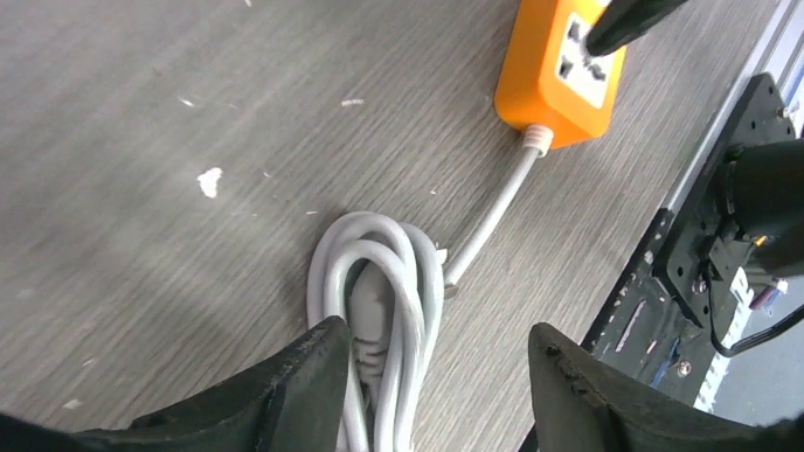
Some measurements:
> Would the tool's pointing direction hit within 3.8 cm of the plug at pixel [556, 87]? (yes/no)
No.
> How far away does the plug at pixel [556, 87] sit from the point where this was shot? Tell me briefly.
About 22.5 cm.
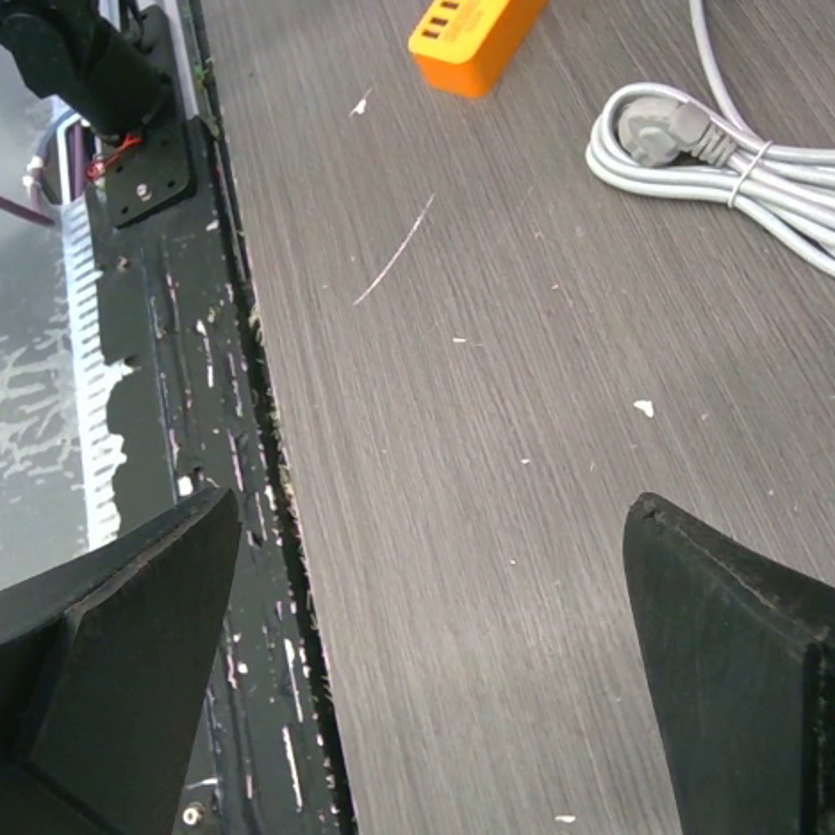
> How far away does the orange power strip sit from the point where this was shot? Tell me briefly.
About 44.2 cm.
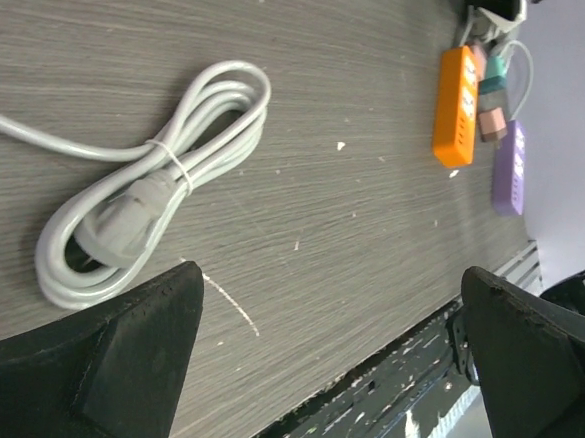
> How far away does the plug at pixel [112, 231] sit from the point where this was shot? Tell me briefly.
About 18.9 cm.
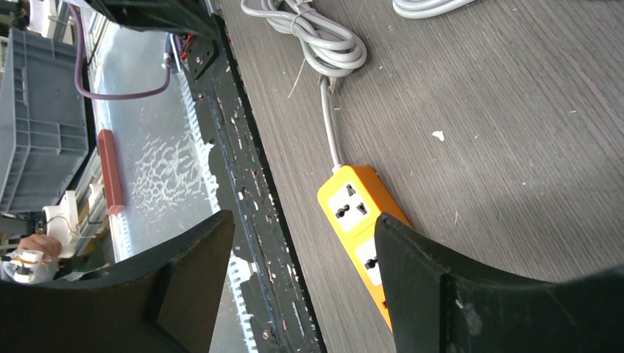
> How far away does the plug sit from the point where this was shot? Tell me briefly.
About 26.6 cm.
